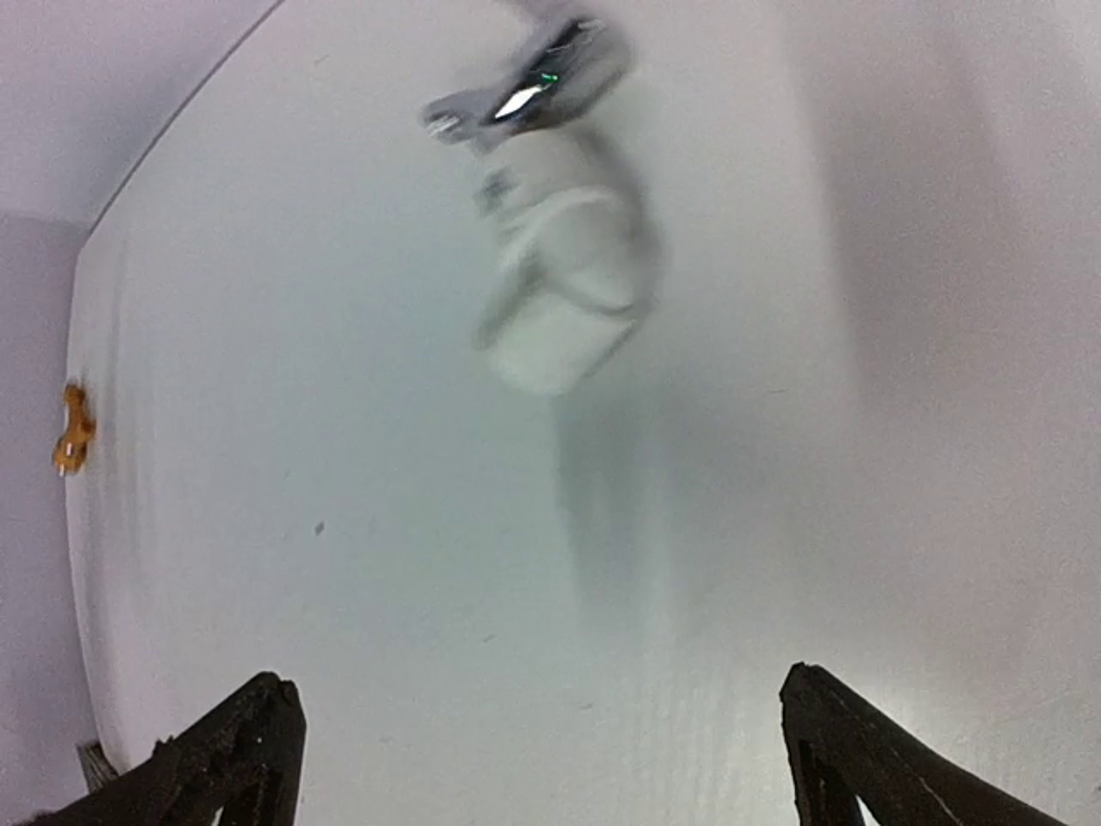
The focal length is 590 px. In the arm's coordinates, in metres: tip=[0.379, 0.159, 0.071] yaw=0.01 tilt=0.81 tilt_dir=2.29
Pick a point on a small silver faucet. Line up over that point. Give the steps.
Small silver faucet: at (575, 55)
Spot straight below the gripper: (692, 624)
Gap right in the picture ≈ -0.014 m
Gap up in the picture ≈ 0.162 m
Picture right, in the arm's axes = (cos(yaw), sin(yaw)) = (cos(0.01), sin(0.01)) = (1.000, 0.010)
Picture up, in the arm's axes = (-sin(yaw), cos(yaw)) = (-0.010, 1.000)
Move = gap right × picture right + gap up × picture up = -0.014 × (1.000, 0.010) + 0.162 × (-0.010, 1.000) = (-0.016, 0.162) m
Goal = tip + move = (0.379, 0.159) + (-0.016, 0.162) = (0.363, 0.321) m
Distance to move = √((-0.016)² + 0.162²) = 0.163 m
Lined up to begin with (within 0.02 m)? 0.163 ≥ 0.02, so no
